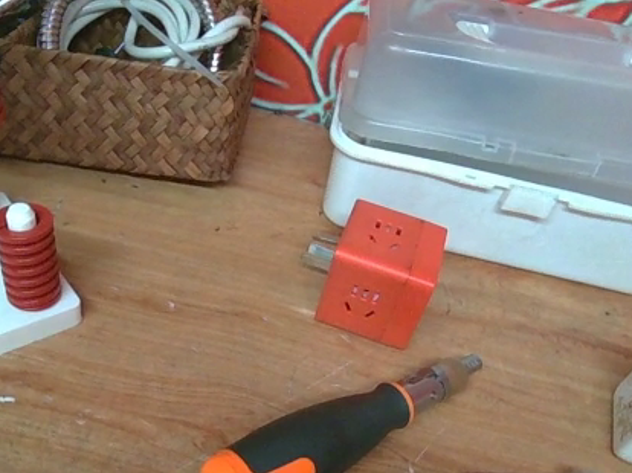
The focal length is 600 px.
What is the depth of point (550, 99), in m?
0.352
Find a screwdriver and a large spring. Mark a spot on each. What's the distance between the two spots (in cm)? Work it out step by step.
Screwdriver: pixel (301, 450), depth ~ 26.8 cm
Large spring: pixel (23, 226), depth ~ 29.2 cm
Gap across the image ~ 17.2 cm
Depth gap = 29.2 - 26.8 = 2.4 cm
Straight-line distance = sqrt(gap across the image**2 + depth gap**2) = sqrt(17.2**2 + 2.4**2) = 17.4 cm
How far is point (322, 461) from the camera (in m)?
0.271
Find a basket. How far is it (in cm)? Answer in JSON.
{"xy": [95, 112], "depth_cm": 39.9}
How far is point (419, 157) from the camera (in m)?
0.382
